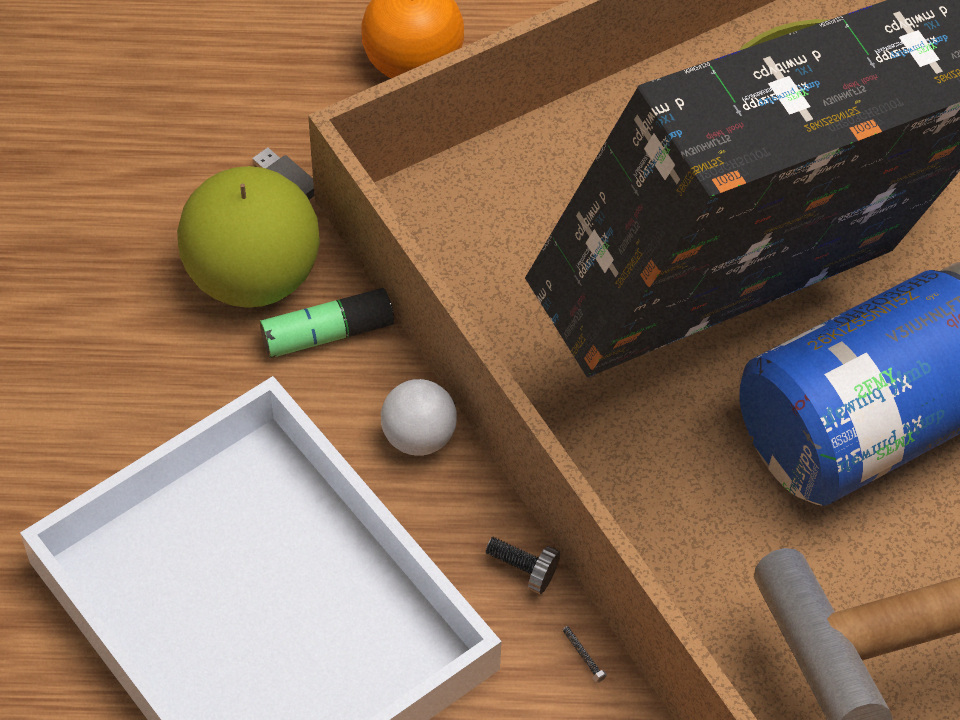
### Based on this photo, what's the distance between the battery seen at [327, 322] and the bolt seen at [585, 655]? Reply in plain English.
It's about 23 cm.

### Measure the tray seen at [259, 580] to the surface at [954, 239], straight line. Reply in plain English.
The distance is about 44 cm.

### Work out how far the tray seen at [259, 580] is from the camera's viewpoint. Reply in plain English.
I'd estimate 113 cm.

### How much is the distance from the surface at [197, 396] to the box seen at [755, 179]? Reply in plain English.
roughly 37 cm

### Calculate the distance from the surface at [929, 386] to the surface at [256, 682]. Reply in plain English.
I get 37 cm.

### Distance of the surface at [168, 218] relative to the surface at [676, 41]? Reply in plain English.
Estimated: 32 cm.

